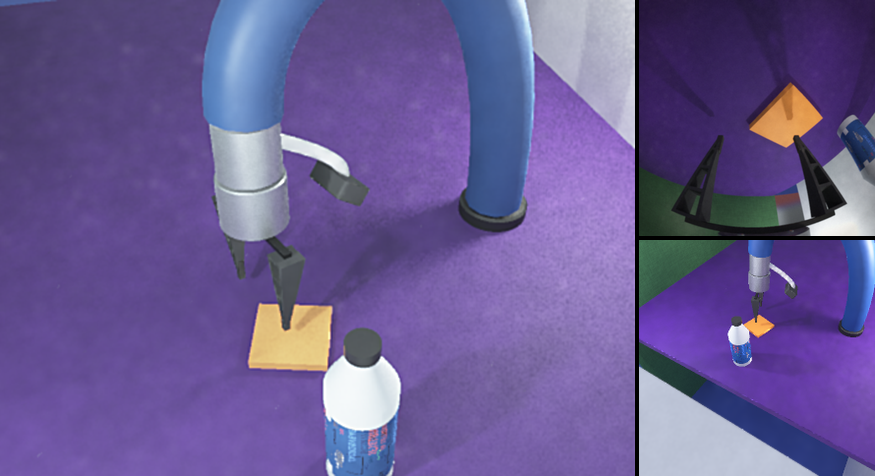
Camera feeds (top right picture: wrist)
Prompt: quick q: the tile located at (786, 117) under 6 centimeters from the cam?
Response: No

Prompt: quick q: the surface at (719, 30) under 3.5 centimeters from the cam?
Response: No

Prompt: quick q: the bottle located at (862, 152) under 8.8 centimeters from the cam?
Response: No

